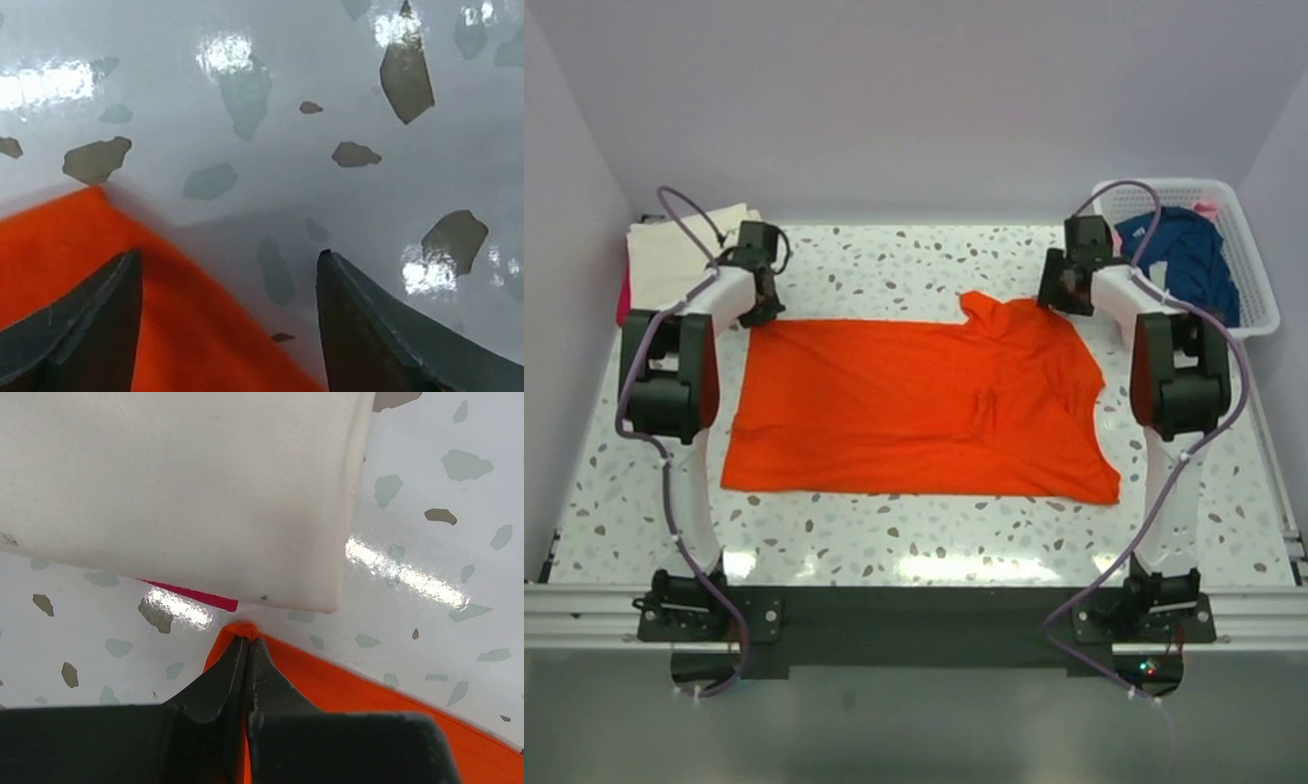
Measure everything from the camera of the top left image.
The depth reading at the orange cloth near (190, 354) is 6.2 in.
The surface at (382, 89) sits 5.6 in from the camera.
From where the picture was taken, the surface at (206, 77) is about 5.7 in away.
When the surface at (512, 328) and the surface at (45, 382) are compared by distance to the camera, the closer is the surface at (45, 382).
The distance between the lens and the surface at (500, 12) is 5.4 in.
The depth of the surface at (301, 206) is 5.9 in.
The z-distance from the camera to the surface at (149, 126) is 5.8 in.
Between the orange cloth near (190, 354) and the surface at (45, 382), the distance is 3.4 in.
